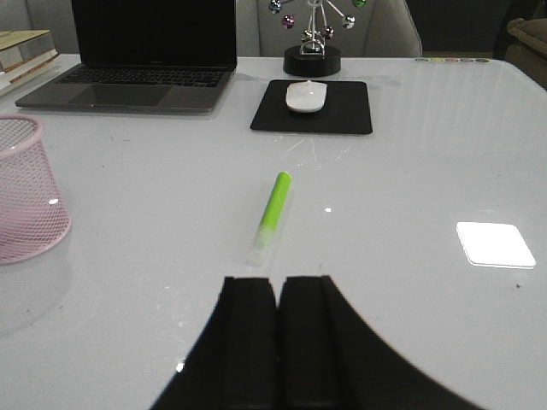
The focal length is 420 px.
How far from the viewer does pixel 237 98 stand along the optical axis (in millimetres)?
668

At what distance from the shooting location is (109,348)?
286 millimetres

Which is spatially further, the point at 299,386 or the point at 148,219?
the point at 148,219

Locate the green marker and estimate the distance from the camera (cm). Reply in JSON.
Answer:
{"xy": [272, 214], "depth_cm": 39.1}

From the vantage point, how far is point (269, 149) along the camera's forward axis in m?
0.52

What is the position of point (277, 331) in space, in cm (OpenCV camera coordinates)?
(0.1, 3.1, 9.5)

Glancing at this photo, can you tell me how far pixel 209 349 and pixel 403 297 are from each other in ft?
0.86

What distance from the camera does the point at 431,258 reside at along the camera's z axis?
354 mm

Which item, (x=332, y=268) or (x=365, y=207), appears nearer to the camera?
(x=332, y=268)

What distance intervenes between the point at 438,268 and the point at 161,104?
1.494 ft

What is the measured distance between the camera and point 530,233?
37.9 centimetres

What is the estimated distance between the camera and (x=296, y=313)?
0.324ft

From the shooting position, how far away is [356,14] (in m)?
0.95

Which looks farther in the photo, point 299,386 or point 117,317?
point 117,317

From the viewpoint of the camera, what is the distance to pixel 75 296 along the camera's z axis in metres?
0.33

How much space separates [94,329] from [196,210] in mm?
151

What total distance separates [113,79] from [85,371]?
571 millimetres

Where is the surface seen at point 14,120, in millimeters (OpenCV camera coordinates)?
(-224, -65, 371)
